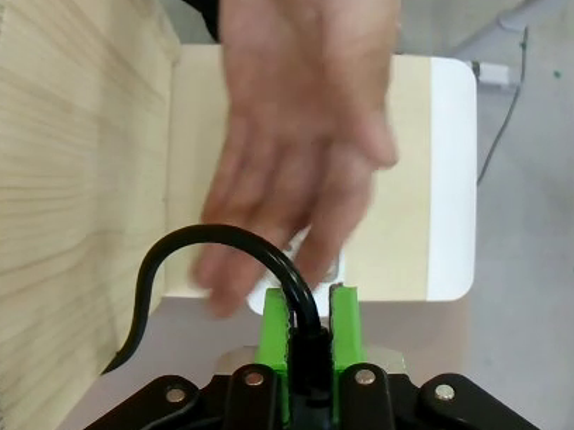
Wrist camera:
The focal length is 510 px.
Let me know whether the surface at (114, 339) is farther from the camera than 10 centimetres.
yes

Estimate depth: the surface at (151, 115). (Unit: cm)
31.1 centimetres

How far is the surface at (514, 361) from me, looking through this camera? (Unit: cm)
140.0 centimetres

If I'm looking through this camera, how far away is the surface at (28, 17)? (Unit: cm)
12.7 centimetres

